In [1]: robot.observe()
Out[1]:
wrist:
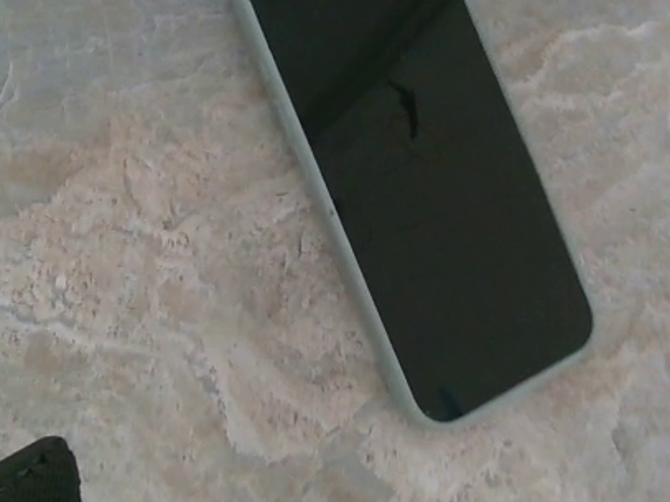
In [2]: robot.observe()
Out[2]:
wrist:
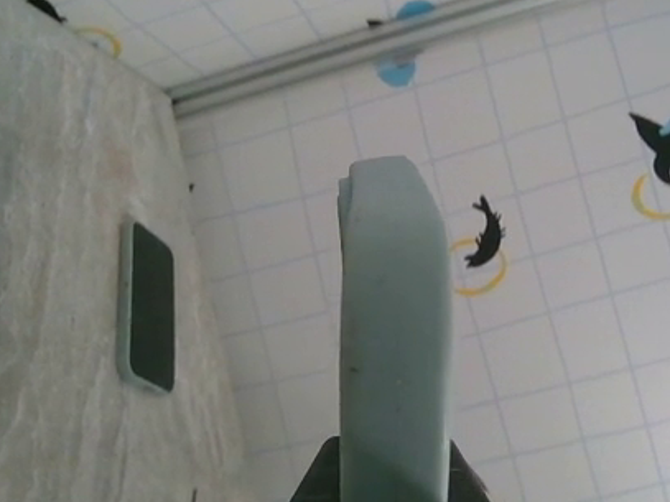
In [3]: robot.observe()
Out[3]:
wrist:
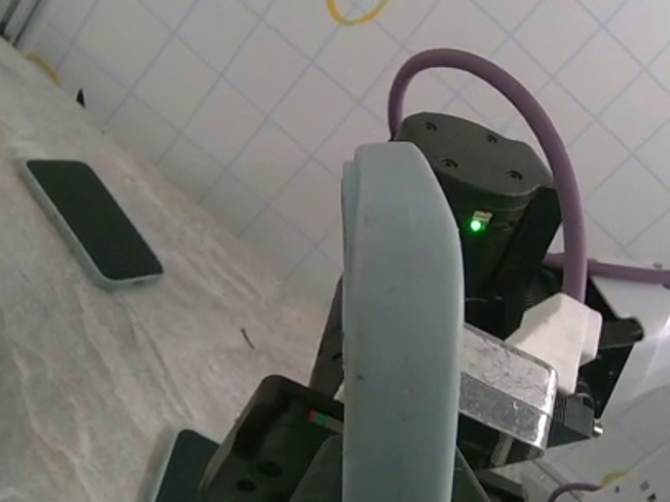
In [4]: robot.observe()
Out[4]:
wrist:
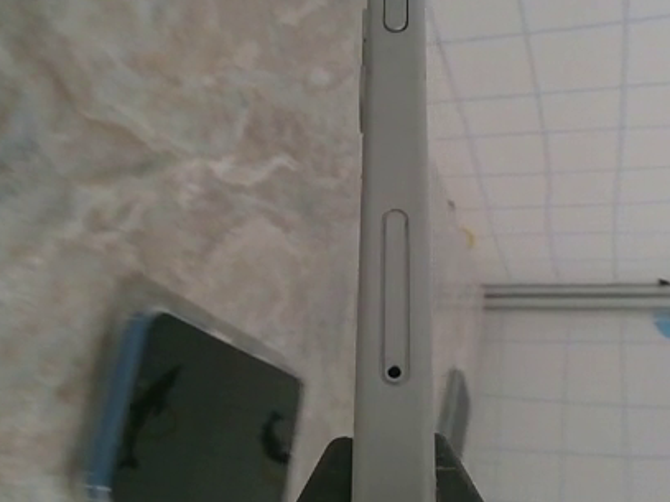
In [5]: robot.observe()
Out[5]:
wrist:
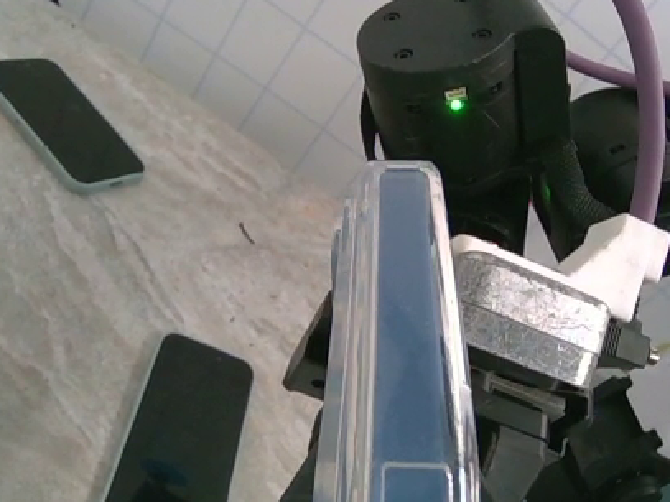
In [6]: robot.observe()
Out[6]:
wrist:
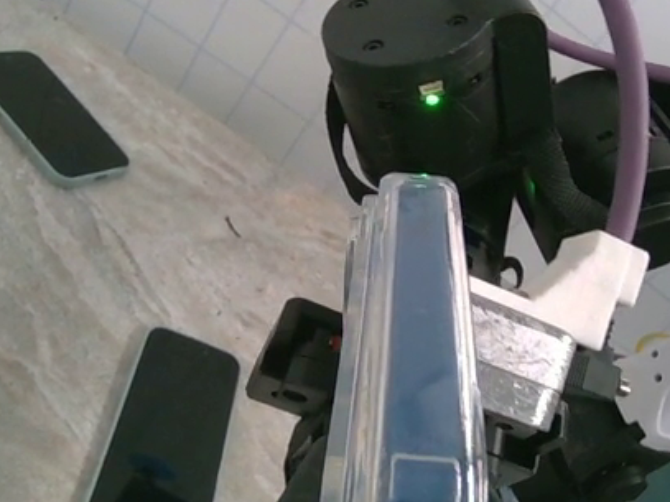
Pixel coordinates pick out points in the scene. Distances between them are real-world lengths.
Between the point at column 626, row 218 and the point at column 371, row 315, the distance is 0.141 meters.
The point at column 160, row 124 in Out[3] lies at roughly 0.804 meters from the camera.
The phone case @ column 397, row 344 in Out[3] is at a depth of 0.064 meters.
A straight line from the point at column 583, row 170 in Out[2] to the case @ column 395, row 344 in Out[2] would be 0.731 meters long.
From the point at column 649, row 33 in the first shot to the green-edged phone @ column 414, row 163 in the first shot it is 0.132 meters.
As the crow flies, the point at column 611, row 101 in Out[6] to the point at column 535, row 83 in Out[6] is 0.066 meters.
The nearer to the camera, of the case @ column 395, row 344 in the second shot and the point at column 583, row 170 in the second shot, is the case @ column 395, row 344 in the second shot.
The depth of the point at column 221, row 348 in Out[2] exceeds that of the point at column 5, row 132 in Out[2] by 0.263 meters.
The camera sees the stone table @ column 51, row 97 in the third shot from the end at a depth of 0.217 meters.
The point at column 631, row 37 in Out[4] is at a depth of 0.521 meters.
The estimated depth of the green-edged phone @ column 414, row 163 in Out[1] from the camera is 0.191 meters.
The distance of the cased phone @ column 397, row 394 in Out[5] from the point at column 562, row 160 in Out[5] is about 0.201 meters.
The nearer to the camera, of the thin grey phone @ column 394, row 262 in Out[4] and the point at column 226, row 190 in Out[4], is the thin grey phone @ column 394, row 262 in Out[4].
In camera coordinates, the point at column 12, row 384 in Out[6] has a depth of 0.393 meters.
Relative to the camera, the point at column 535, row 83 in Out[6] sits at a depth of 0.213 meters.
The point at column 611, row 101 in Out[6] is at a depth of 0.259 meters.
